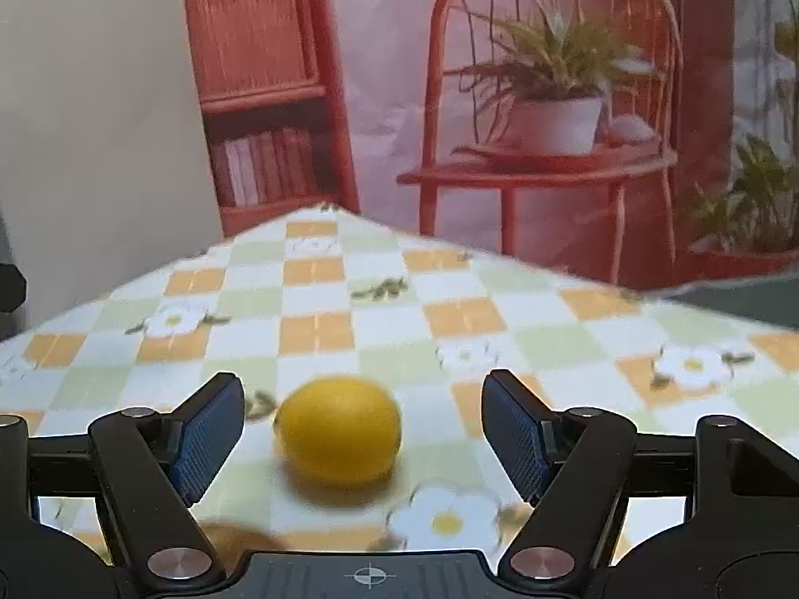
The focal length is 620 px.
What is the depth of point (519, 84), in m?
0.861
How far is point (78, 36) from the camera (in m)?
1.091
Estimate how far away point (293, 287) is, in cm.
52.7
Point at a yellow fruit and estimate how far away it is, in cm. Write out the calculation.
Pixel: (338, 430)
Opposite edges: (276, 432), (400, 432)
Size in pixels = 400 − 276 = 124 px
Physical size ≈ 6.2 cm
Depth = focal length × physical size ÷ size in pixels = 620 × 6.2 ÷ 124 = 31.0 cm
